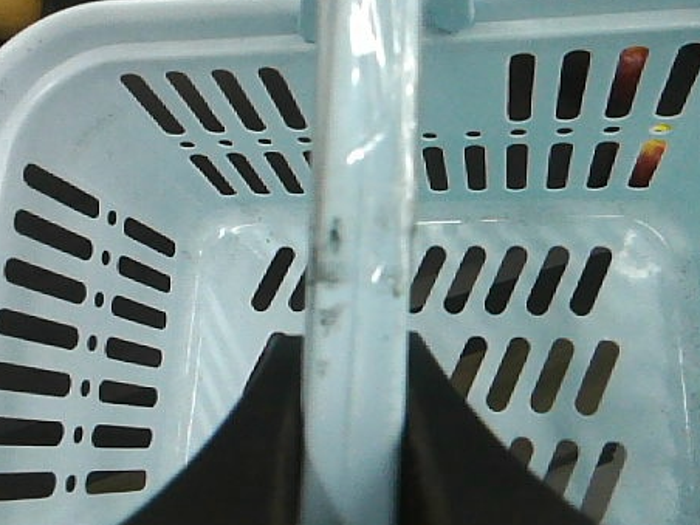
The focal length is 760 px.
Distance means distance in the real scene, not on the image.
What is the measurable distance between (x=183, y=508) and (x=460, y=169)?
0.257 metres

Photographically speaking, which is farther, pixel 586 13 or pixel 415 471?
pixel 586 13

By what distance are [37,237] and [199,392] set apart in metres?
0.103

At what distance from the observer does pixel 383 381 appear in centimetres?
9.5

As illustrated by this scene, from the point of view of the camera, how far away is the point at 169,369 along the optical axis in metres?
0.329

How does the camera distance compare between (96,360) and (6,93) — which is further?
(96,360)

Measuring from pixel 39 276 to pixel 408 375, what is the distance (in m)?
0.205

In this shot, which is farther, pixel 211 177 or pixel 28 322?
pixel 211 177

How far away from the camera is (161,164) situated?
30.5 cm

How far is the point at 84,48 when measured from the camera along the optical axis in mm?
244

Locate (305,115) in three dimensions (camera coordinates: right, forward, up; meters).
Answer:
(-0.016, 0.269, 0.052)

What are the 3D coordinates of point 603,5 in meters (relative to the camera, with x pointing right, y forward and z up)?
(0.073, 0.218, 0.075)

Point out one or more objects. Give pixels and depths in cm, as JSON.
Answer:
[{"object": "pale-blue slotted plastic basket", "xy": [178, 22], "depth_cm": 23.4}]

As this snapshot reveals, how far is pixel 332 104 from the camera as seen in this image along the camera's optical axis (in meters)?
0.101

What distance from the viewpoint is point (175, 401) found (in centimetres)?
32.9

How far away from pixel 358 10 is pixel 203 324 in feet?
0.840

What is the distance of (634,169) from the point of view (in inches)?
12.10

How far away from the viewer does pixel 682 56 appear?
252 millimetres
